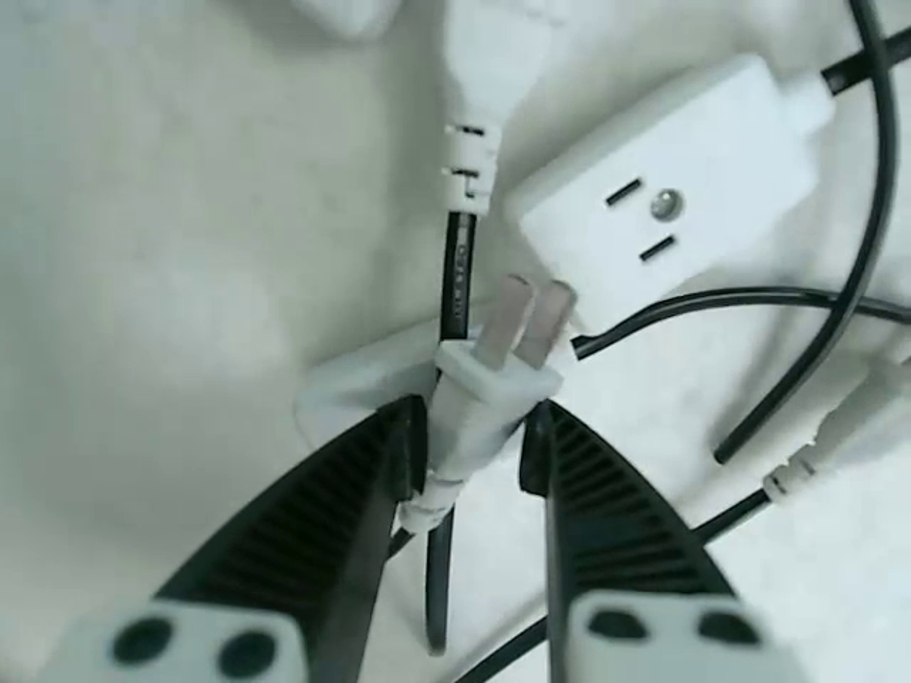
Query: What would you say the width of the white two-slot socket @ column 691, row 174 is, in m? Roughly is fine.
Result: 0.03 m
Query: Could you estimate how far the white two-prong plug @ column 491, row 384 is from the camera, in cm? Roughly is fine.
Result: 11 cm
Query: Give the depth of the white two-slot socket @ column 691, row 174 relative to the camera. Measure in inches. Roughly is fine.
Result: 4 in
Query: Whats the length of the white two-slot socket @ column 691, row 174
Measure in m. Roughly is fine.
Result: 0.06 m
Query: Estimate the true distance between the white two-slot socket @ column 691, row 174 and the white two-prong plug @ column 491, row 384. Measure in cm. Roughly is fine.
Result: 5 cm
